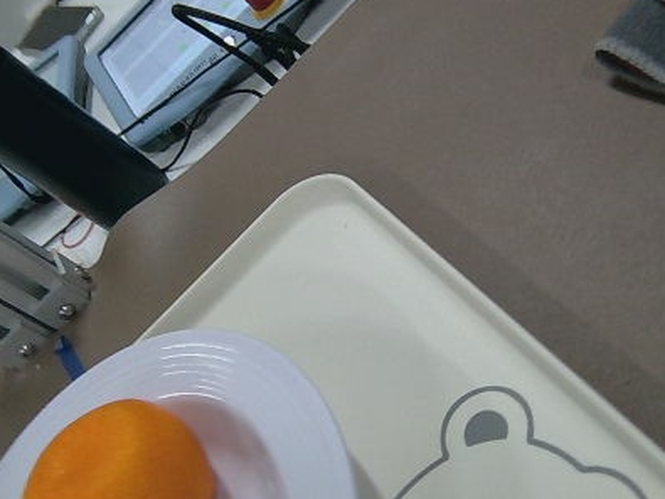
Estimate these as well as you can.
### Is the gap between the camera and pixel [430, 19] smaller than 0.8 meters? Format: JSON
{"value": true}

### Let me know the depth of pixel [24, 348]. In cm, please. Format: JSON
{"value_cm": 44.7}

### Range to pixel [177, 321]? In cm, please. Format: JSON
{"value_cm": 40.0}

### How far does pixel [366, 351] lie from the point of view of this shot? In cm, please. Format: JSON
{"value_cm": 33.0}

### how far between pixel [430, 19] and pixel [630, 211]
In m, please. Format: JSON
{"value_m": 0.179}

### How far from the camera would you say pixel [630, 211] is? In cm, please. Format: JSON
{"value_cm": 29.8}

